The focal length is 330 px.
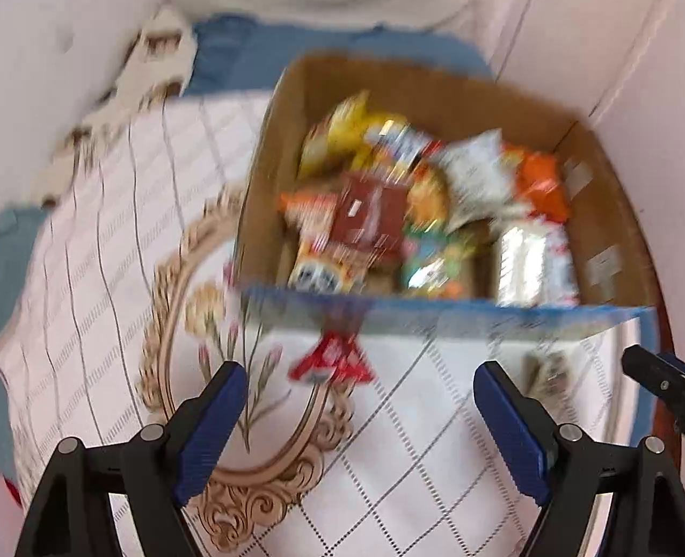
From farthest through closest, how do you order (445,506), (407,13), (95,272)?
1. (407,13)
2. (95,272)
3. (445,506)

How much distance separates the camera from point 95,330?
0.285 m

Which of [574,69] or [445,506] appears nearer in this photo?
[445,506]

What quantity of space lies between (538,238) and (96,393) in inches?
18.77

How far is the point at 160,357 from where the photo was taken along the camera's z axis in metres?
0.275

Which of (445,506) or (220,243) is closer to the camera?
(445,506)

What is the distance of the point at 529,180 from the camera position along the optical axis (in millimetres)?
313

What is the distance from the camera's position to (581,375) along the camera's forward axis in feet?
0.896

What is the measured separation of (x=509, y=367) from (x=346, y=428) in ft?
0.525

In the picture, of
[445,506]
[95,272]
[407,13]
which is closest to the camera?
[445,506]

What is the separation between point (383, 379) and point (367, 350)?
0.093ft

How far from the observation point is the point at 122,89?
86.0 cm

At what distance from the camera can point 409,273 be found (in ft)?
0.882

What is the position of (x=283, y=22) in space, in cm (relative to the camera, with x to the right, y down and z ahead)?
(-29.0, -117.6, 116.7)

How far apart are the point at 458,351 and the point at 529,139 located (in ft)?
0.887

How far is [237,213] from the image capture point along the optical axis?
1.039ft

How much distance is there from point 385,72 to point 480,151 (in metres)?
0.123

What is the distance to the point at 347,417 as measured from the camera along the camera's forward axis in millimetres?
265

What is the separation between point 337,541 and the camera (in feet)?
0.761

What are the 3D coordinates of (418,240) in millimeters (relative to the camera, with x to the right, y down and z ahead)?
(66, -33, 280)

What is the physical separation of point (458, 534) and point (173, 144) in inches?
21.08

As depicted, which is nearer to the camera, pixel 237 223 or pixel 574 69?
pixel 237 223

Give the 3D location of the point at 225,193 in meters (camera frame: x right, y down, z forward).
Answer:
(-0.124, -0.089, 0.326)
